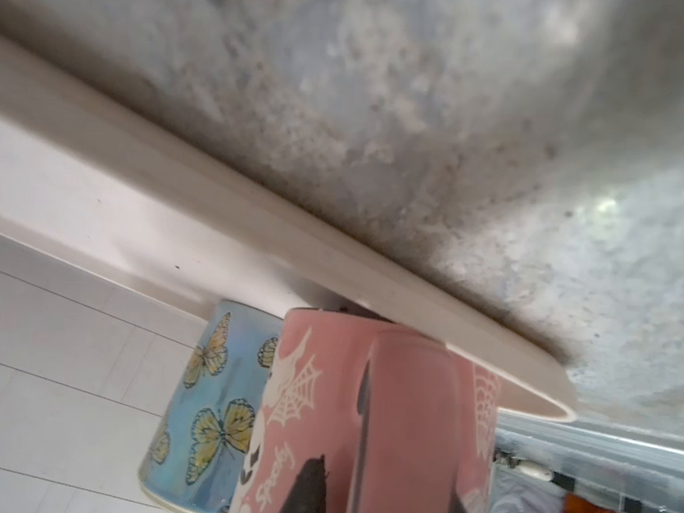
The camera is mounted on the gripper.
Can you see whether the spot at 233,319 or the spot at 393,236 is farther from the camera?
The more distant is the spot at 233,319.

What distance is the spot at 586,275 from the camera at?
Approximately 6.9 cm.

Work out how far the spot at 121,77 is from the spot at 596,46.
I get 7.4 cm.

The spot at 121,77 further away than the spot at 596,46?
Yep

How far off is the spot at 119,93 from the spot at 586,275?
Best guess: 9.6 cm.

